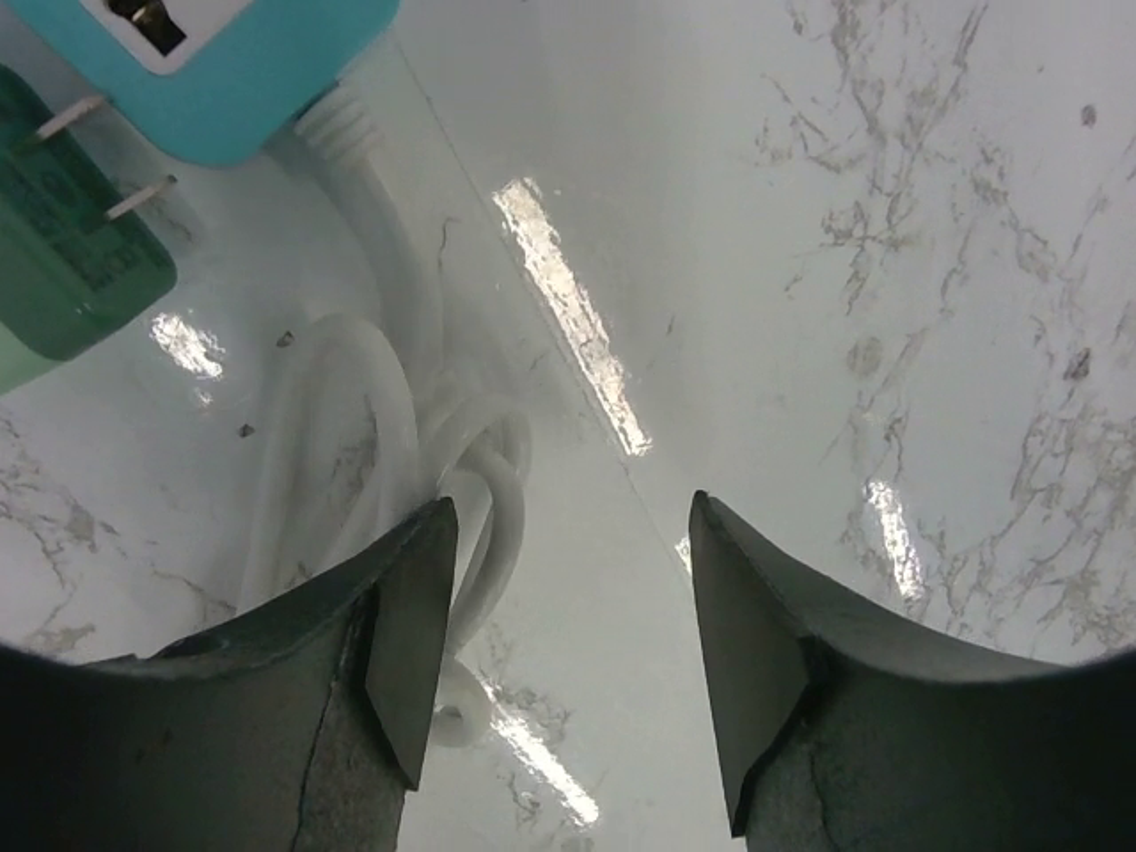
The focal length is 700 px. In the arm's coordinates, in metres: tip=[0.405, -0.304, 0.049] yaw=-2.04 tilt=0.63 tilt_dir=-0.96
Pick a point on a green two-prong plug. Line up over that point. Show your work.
Green two-prong plug: pixel (71, 267)
Spot straight below the gripper: (529, 460)
Error right in the picture ≈ -0.080 m
Error up in the picture ≈ 0.057 m
Picture right, in the arm's axes = (cos(yaw), sin(yaw)) = (cos(-2.04), sin(-2.04)) = (-0.452, -0.892)
Picture up, in the arm's axes = (-sin(yaw), cos(yaw)) = (0.892, -0.452)
Move = error right · picture right + error up · picture up = -0.080 · (-0.452, -0.892) + 0.057 · (0.892, -0.452) = (0.087, 0.046) m
New position = tip + move = (0.405, -0.304) + (0.087, 0.046) = (0.492, -0.258) m
Length of the move = √(0.087² + 0.046²) = 0.098 m
Lined up to begin with (within 0.02 m)? 0.098 ≥ 0.02, so no
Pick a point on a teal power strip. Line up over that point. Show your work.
Teal power strip: pixel (213, 54)
Spot straight below the gripper: (529, 460)
Error right in the picture ≈ -0.055 m
Error up in the picture ≈ 0.086 m
Picture right, in the arm's axes = (cos(yaw), sin(yaw)) = (cos(-2.04), sin(-2.04)) = (-0.452, -0.892)
Picture up, in the arm's axes = (-sin(yaw), cos(yaw)) = (0.892, -0.452)
Move = error right · picture right + error up · picture up = -0.055 · (-0.452, -0.892) + 0.086 · (0.892, -0.452) = (0.102, 0.010) m
New position = tip + move = (0.405, -0.304) + (0.102, 0.010) = (0.507, -0.294) m
Length of the move = √(0.102² + 0.010²) = 0.102 m
Lined up to begin with (within 0.02 m)? 0.102 ≥ 0.02, so no
